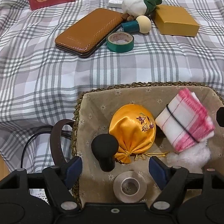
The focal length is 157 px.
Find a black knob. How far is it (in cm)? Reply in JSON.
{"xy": [105, 148], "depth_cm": 21.1}
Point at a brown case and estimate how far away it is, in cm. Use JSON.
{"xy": [89, 32], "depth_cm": 24.6}
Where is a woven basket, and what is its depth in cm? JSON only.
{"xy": [112, 88], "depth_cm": 22.4}
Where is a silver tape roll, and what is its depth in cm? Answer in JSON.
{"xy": [129, 186], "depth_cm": 21.7}
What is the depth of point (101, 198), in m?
0.18
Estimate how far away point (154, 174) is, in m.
0.12
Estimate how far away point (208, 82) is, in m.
0.23
